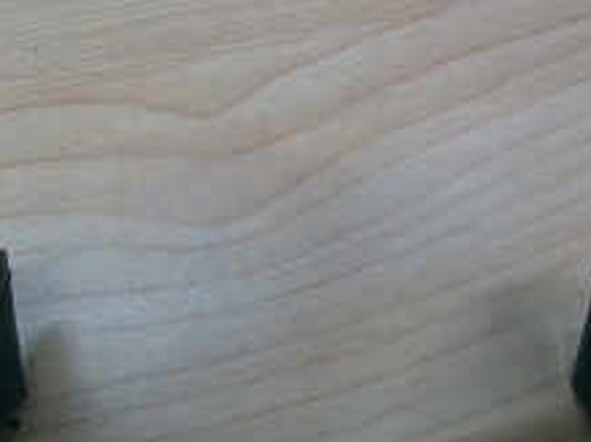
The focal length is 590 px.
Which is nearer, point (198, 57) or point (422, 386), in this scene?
point (422, 386)

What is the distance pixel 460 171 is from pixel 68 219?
77 millimetres

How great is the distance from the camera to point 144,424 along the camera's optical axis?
93 mm

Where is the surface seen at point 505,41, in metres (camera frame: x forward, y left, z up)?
(0.137, -0.046, 0.040)

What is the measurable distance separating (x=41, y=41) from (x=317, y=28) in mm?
61

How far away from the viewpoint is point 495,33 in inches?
5.43

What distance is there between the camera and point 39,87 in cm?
12.2

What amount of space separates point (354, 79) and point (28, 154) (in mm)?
70

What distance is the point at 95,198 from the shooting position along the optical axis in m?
0.11

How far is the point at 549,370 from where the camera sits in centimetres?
10.5

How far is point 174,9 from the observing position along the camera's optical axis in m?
0.14

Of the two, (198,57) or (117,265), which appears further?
(198,57)

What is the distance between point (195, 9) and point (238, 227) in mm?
57

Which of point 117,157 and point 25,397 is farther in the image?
point 117,157

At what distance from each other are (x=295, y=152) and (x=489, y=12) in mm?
60

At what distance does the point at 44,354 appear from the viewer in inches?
3.80

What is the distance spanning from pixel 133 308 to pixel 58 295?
14 millimetres

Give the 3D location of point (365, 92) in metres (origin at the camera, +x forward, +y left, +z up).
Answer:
(0.127, -0.014, 0.027)

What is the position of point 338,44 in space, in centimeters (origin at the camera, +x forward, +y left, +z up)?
(13.3, -0.9, 3.9)

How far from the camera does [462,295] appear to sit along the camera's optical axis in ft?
0.36

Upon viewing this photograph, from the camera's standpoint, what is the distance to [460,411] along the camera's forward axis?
0.327ft
